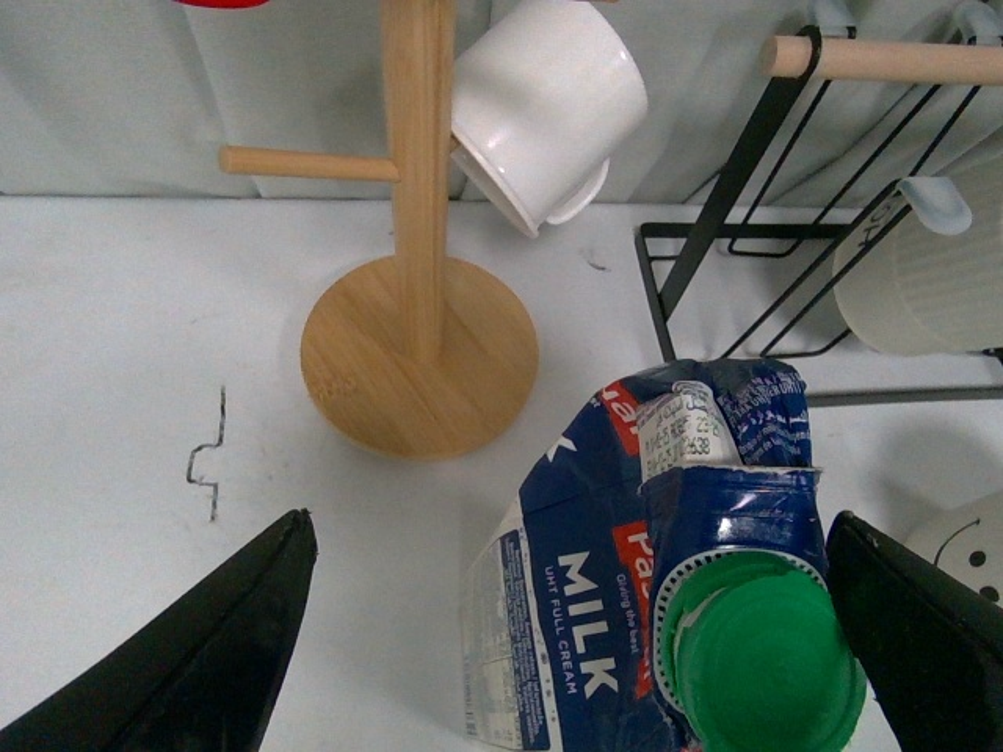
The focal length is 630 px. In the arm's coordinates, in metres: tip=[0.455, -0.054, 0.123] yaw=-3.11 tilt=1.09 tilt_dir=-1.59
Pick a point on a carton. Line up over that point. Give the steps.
Carton: at (580, 629)
Where the gripper would land: (471, 668)
Error right in the picture ≈ 0.024 m
Error up in the picture ≈ -0.001 m
Picture right, in the arm's axes = (cos(yaw), sin(yaw)) = (cos(-3.11), sin(-3.11)) = (-1.000, -0.032)
Picture up, in the arm's axes = (-sin(yaw), cos(yaw)) = (0.032, -1.000)
Move = error right × picture right + error up × picture up = 0.024 × (-1.000, -0.032) + (-0.001) × (0.032, -1.000) = (-0.024, 0.000) m
Goal = tip + move = (0.455, -0.054) + (-0.024, 0.000) = (0.431, -0.054) m
Length of the move = √((-0.024)² + 0.000²) = 0.024 m
Already lined up (within 0.02 m)? 0.024 ≥ 0.02, so no
